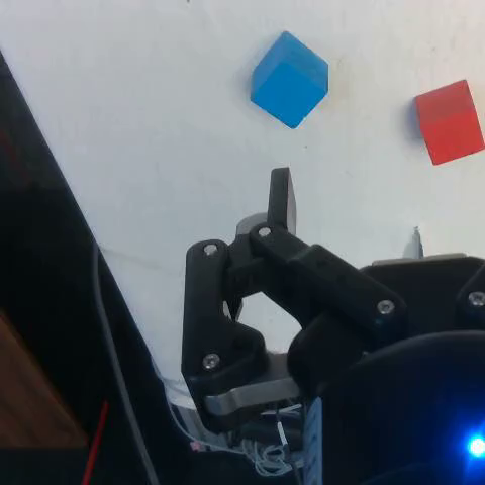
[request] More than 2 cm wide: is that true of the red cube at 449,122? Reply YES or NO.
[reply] YES
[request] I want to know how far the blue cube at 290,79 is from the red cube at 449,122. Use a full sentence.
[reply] The estimated distance from the red cube at 449,122 to the blue cube at 290,79 is 14.5 cm.
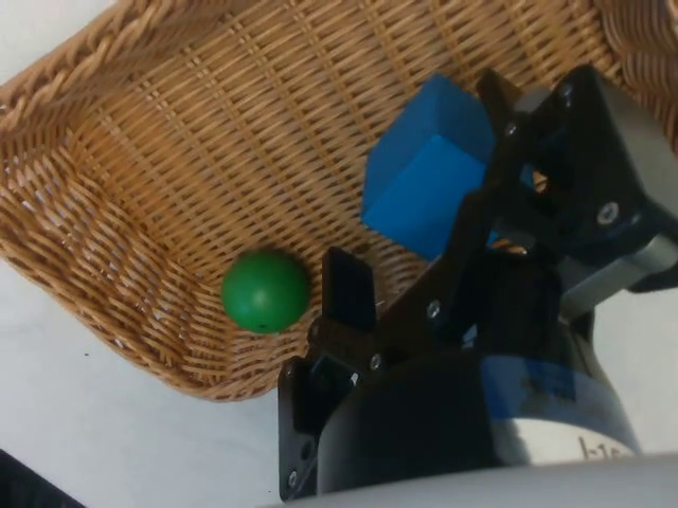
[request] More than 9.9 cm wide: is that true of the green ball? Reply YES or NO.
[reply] NO
